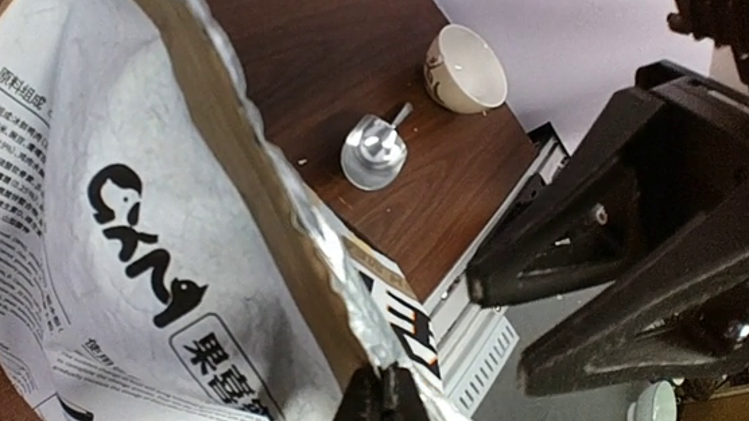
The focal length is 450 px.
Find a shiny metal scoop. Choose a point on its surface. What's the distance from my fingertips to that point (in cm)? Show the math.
Where the fingertips would meet: at (382, 387), depth ≈ 9.3 cm
Shiny metal scoop: at (375, 149), depth ≈ 43.4 cm
Forward = object depth - fingertip depth = 43.4 - 9.3 = 34.1 cm
Right of the fingertips ≈ -0.3 cm
Down from the fingertips ≈ -5.6 cm
Straight-line distance = sqrt(forward^2 + right^2 + down^2) = sqrt(34.1^2 + (-0.3)^2 + (-5.6)^2) = 34.6 cm
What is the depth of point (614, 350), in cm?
9.5
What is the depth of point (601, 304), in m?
0.090
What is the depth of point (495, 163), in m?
0.602
